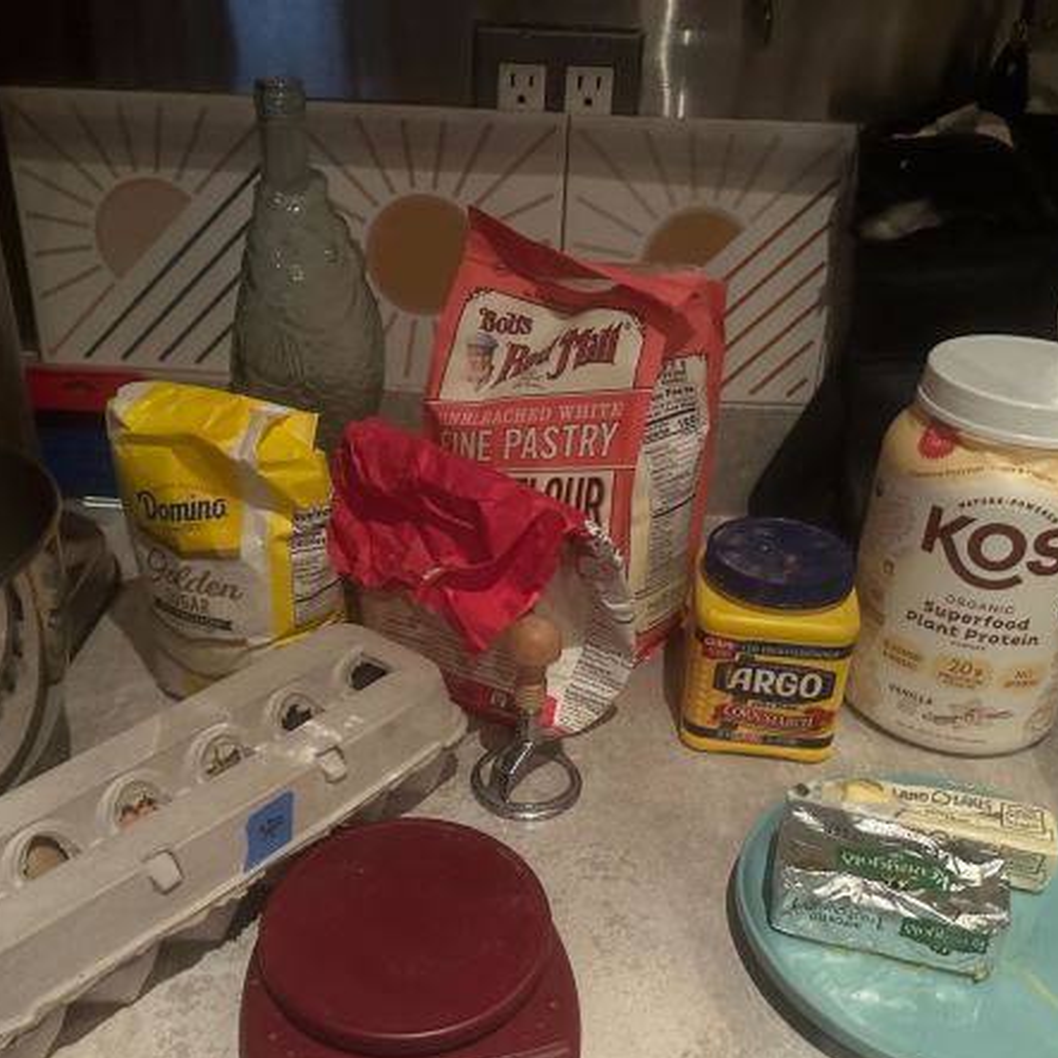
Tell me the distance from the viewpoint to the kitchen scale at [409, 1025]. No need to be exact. The range from the camera to the kitchen scale at [409, 1025] is 717 mm.
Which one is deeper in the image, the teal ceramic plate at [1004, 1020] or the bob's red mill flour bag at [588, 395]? Seen from the camera, of the bob's red mill flour bag at [588, 395] and the teal ceramic plate at [1004, 1020] the further one is the bob's red mill flour bag.
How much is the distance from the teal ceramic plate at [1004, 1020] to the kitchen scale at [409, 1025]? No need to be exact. The 3D distance between the teal ceramic plate at [1004, 1020] and the kitchen scale at [409, 1025] comes to 267 mm.
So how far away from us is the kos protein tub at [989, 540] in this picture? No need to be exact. The kos protein tub at [989, 540] appears at a camera distance of 846 mm.
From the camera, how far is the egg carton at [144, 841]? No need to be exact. Along the camera's viewing axis, the egg carton at [144, 841] is 744 mm out.
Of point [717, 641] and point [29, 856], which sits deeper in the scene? In this photo, of point [717, 641] and point [29, 856], the more distant one is point [717, 641].
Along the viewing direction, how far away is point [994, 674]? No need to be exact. The distance from the camera to point [994, 674] is 883 mm.
